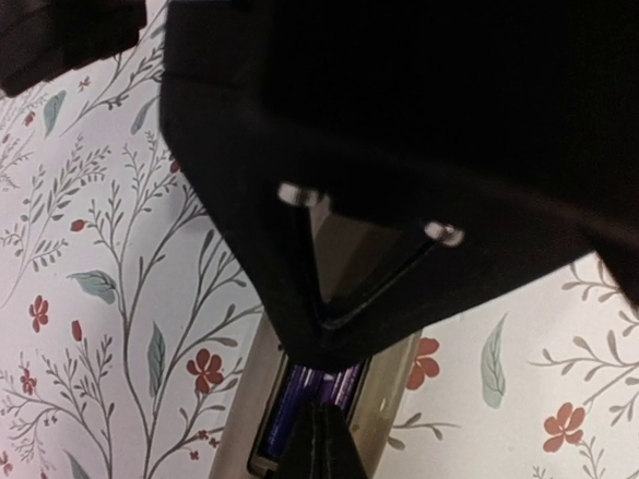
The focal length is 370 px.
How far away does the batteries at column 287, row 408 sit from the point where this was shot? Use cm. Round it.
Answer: about 10 centimeters
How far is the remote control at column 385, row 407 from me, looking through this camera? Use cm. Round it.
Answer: about 10 centimeters
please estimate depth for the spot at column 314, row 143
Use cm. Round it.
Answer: about 4 centimeters
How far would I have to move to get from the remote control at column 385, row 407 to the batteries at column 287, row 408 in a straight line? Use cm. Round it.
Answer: about 3 centimeters
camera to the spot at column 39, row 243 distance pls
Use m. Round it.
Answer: about 0.15 meters
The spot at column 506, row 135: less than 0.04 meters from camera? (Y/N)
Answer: Y
